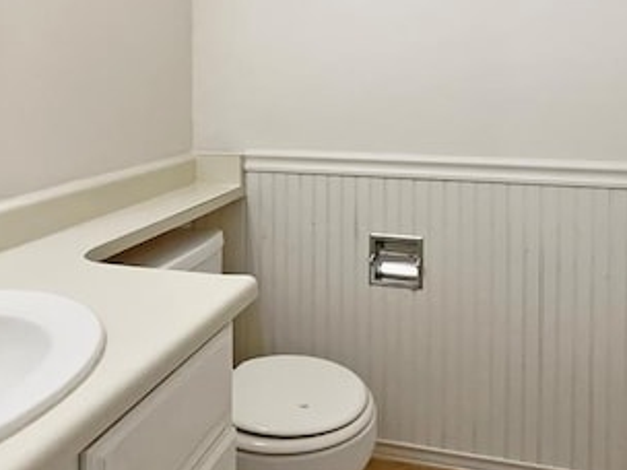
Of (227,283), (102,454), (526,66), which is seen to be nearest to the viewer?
(102,454)

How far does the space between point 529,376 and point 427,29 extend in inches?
40.6

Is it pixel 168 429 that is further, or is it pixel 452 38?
pixel 452 38

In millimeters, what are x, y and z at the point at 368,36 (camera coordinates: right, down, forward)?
(165, -599, 1781)

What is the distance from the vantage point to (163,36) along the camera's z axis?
183 cm

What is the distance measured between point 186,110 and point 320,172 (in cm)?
49

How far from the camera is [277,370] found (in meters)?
1.68

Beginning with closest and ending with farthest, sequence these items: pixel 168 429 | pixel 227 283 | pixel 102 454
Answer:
pixel 102 454 → pixel 168 429 → pixel 227 283

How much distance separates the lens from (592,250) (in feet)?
5.49

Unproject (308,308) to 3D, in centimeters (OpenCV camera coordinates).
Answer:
(-1, 21, 199)

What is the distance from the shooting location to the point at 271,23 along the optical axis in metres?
1.88

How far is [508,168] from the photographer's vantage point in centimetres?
171

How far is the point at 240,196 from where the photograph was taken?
1984 millimetres

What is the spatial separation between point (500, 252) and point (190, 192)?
0.92 metres

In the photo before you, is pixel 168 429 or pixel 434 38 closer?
pixel 168 429

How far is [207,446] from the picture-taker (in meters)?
1.01

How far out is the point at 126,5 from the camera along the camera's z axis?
1.65m

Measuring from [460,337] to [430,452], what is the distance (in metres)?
0.36

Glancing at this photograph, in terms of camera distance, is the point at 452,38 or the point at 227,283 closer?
the point at 227,283

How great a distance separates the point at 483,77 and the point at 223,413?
1.16 meters

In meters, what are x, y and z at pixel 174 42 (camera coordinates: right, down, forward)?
(-0.43, -0.60, 1.88)

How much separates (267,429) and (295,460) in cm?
9

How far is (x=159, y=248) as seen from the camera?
1708 mm
